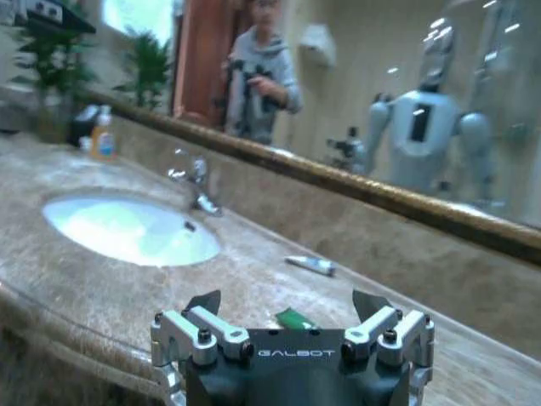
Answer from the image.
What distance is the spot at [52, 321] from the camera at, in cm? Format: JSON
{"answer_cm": 37.0}

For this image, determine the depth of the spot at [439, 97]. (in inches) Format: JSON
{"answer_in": 48.5}

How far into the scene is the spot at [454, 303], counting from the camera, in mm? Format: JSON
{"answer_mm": 567}

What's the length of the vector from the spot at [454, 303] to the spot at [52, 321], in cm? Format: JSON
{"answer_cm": 70.7}

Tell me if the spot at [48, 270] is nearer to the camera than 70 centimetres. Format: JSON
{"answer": true}

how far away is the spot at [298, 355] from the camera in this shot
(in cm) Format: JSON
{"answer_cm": 12.4}

